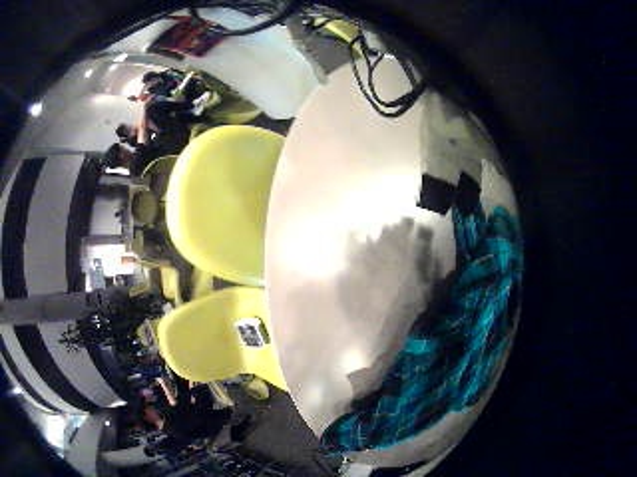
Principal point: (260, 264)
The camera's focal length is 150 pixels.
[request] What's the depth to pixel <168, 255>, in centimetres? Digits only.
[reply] 270.0
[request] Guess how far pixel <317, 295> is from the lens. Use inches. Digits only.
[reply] 7.0
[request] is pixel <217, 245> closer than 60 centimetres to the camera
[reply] yes
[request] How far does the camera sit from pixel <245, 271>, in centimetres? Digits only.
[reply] 37.1
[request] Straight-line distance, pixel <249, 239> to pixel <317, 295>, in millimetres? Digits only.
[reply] 243
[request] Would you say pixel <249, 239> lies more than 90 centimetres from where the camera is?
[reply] no
